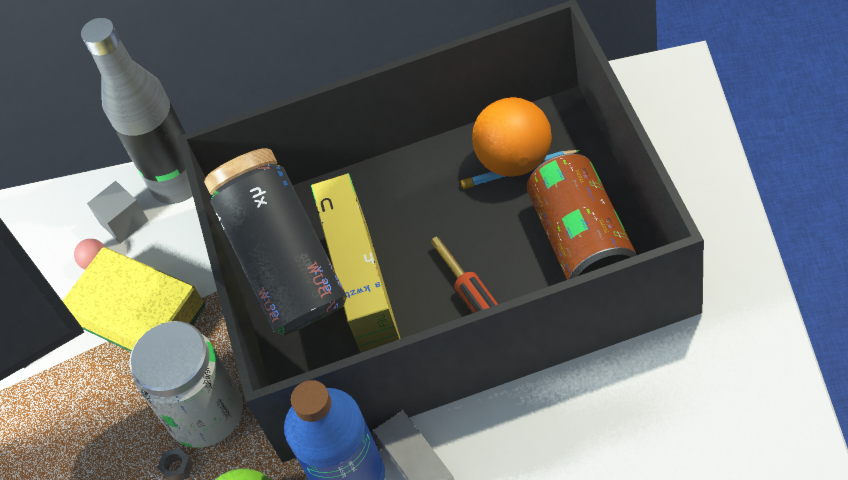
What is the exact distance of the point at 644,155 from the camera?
118.6 centimetres

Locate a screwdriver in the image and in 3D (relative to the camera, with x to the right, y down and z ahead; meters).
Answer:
[467,282], at (0.040, 0.039, 1.236)

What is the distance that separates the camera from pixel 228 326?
114.1cm

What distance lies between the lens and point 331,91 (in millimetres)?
1272

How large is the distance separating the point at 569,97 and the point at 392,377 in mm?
391

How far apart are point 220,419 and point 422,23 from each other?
0.709m

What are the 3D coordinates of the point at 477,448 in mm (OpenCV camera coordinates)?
(47, 182, 1175)

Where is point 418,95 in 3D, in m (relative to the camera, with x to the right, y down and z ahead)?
(-0.005, -0.141, 1.313)

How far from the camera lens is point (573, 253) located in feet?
3.923

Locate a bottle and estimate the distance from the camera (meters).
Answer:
(139,114), 1.267 meters

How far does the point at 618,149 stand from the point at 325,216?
0.290 metres

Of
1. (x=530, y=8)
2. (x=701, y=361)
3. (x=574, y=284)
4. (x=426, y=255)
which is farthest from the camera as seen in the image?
(x=530, y=8)

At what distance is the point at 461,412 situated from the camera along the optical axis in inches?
47.14

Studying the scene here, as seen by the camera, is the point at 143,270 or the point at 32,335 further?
the point at 143,270

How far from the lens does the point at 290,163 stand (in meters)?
1.336

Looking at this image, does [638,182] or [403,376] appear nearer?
[403,376]

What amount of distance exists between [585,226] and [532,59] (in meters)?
0.209

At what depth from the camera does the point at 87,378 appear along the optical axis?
1278 millimetres

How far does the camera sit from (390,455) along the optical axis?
1.161 metres
